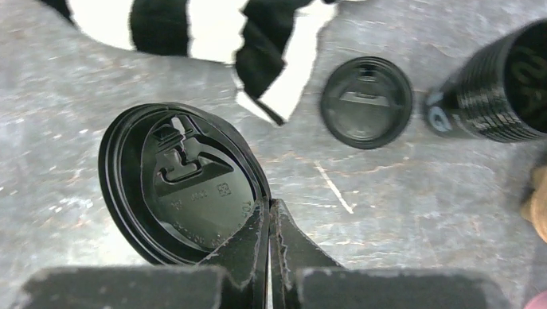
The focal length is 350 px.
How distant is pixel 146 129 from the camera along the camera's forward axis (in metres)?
0.16

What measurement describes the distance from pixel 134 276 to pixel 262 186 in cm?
12.1

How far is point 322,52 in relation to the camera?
382 millimetres

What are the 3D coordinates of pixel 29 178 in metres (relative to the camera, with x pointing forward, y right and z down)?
(0.349, -0.249, 0.024)

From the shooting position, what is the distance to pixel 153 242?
0.18 metres

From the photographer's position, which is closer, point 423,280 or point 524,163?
point 423,280

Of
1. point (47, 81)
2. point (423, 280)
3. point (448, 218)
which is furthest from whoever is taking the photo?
point (448, 218)

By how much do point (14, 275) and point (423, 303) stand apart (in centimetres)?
43.0

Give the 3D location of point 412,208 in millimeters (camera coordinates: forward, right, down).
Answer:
(382, 156, 61)

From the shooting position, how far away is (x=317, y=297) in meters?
0.03

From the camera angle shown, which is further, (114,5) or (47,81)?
(47,81)

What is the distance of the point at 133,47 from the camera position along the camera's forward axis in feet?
1.13

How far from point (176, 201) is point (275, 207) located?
0.07 metres

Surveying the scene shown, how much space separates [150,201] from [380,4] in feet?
1.12

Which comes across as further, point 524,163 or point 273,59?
point 524,163

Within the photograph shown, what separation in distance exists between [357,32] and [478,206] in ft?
0.79

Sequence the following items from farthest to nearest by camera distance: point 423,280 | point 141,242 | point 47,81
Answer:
point 47,81 > point 141,242 > point 423,280

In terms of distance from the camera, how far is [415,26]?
394 mm

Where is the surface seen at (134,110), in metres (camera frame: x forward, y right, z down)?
(0.157, -0.063, -0.020)

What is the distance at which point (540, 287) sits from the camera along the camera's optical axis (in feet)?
1.28

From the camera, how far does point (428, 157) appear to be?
0.39m

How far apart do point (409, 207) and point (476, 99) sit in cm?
14.8

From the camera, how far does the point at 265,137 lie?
0.37 metres
